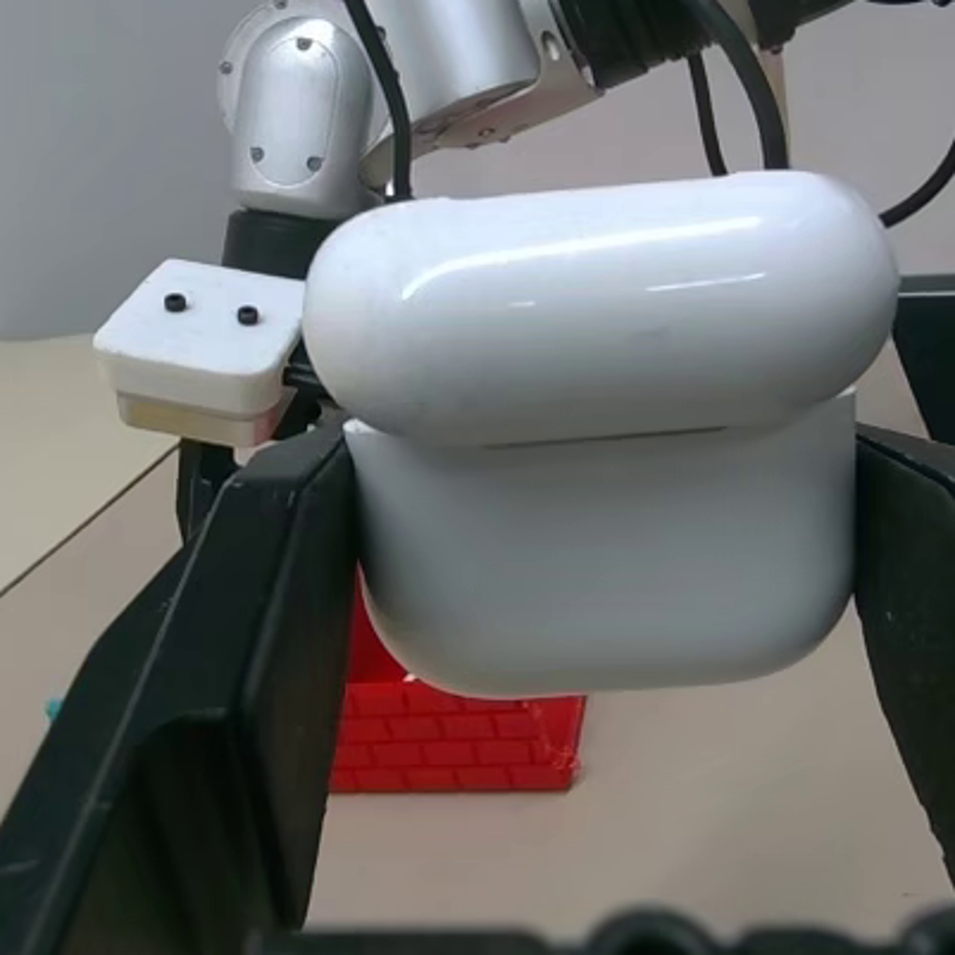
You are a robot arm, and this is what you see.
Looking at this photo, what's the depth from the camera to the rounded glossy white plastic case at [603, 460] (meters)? 0.088 m
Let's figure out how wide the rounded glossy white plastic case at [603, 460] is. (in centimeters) 4.8 cm
